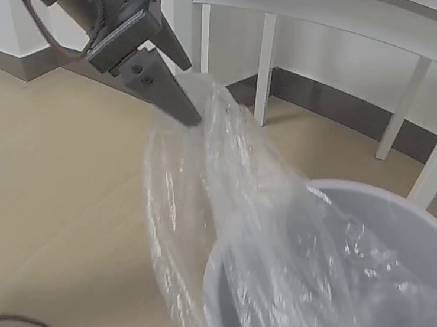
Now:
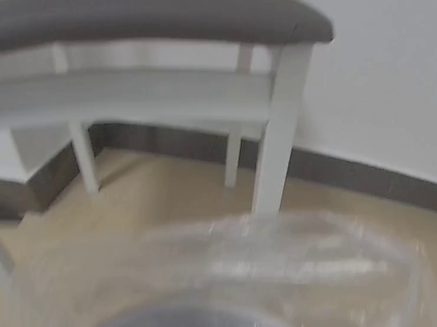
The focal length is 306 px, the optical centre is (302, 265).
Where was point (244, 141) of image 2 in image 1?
[406, 123]
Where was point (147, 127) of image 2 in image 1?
[317, 87]
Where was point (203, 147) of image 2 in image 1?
[364, 118]
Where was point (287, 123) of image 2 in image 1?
out of view
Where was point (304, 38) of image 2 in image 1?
out of view
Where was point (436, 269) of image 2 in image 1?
out of view
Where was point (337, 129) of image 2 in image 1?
out of view
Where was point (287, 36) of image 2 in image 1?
out of view
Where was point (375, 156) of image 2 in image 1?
out of view
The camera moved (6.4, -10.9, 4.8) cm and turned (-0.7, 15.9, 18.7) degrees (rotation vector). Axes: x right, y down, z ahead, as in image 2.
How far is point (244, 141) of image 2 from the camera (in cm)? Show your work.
Same point in image 1: (406, 123)
Lens distortion: too large to triangulate
Depth ≈ 71.9 cm
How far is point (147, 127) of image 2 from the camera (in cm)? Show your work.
Same point in image 1: (317, 87)
Lens distortion: too large to triangulate
Depth ≈ 69.2 cm
